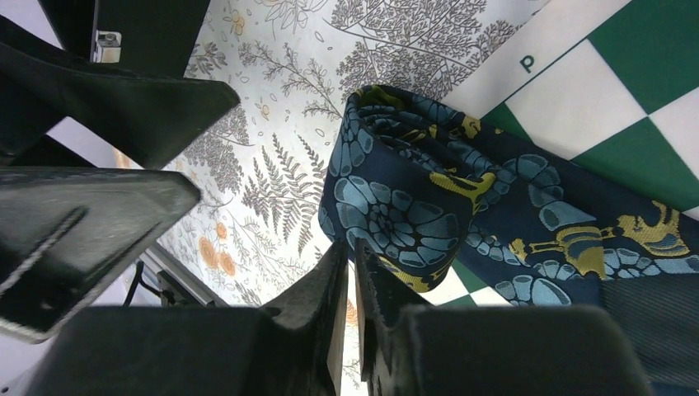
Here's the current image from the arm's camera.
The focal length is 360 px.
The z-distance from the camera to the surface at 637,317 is 0.15m.
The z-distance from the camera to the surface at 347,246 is 0.15m.
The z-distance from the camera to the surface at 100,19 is 0.24m.
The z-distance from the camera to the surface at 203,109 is 0.18m.
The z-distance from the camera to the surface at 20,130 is 0.16m.
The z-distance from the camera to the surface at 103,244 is 0.13m.
